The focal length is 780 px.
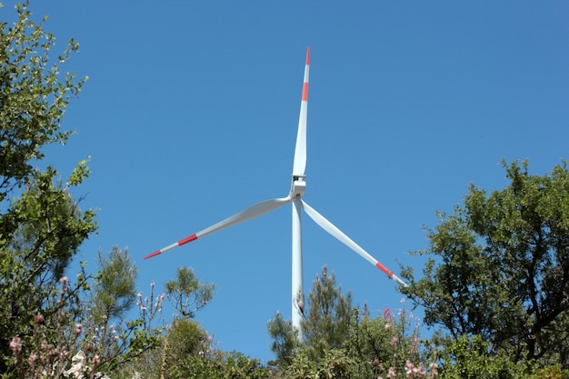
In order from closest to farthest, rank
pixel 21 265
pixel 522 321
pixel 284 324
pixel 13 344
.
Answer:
pixel 13 344 → pixel 21 265 → pixel 522 321 → pixel 284 324

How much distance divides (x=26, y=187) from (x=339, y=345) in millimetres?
12464

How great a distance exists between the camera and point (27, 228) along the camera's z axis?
1048 inches

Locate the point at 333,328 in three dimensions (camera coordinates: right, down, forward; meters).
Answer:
(1.84, 5.26, 29.62)

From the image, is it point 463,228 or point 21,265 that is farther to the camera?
point 463,228

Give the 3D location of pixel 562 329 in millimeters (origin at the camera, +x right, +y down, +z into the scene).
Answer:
(9770, 4925, 27578)

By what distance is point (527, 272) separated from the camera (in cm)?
2588

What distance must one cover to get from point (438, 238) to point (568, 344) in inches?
248

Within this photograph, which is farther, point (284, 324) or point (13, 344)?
point (284, 324)

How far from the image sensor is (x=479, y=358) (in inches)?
707

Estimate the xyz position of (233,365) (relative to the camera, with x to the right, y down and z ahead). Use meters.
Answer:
(-1.24, 4.27, 18.97)

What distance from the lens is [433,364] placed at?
7227mm

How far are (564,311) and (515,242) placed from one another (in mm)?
3267

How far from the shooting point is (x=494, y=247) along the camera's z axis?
26.5 metres

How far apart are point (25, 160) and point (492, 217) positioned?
16.8 metres

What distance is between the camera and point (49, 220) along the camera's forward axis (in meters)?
13.9

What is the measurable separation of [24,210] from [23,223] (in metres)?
0.41

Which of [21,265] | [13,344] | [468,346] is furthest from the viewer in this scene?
[468,346]

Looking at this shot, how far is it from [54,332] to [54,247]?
1.87 meters

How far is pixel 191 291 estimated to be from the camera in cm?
3734

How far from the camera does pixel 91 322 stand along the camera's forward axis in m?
21.4

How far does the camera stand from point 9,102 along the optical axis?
47.8ft

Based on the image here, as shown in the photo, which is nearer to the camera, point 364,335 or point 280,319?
point 364,335
